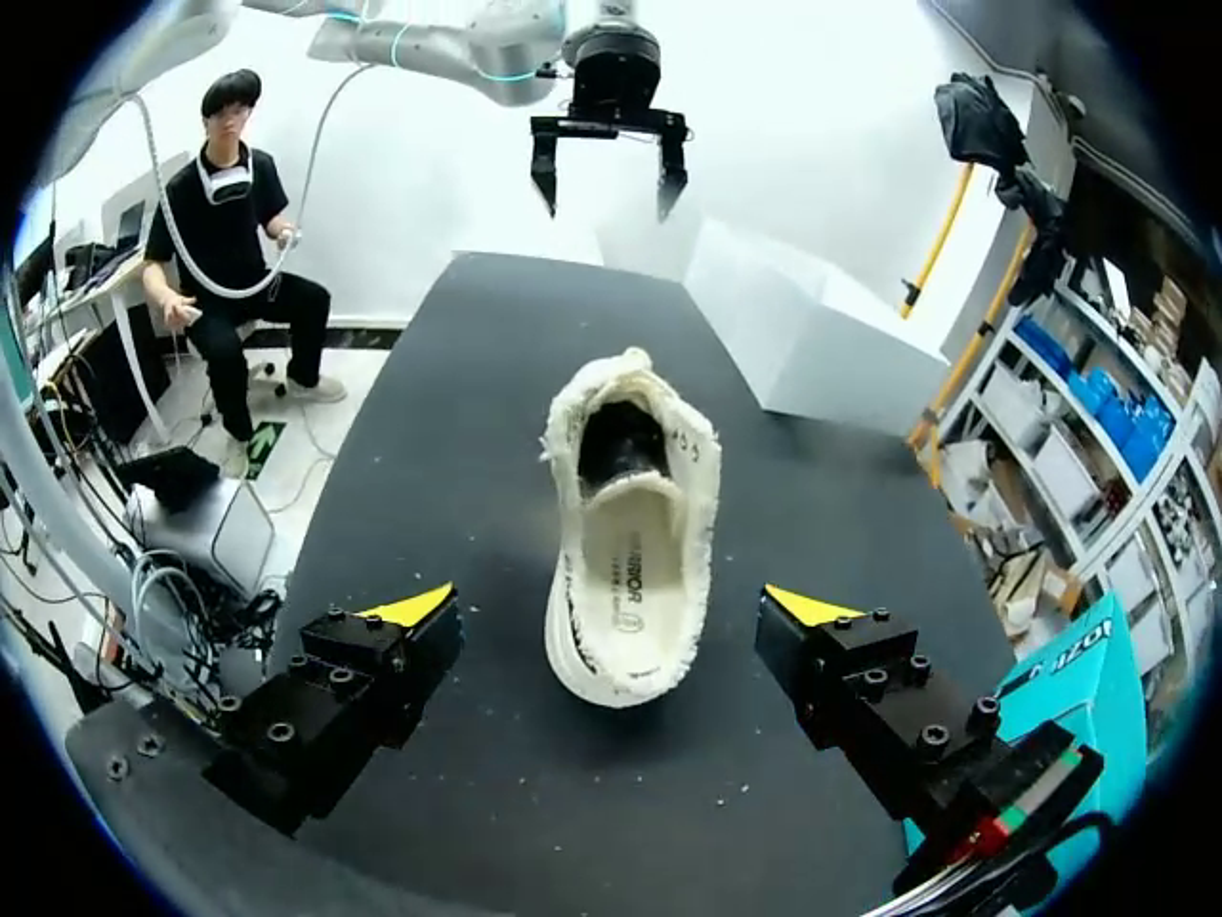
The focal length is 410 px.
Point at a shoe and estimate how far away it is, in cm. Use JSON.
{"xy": [634, 453], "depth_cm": 22.6}
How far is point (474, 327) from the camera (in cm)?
42.4
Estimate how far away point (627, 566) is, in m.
0.22
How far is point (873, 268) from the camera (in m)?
1.44
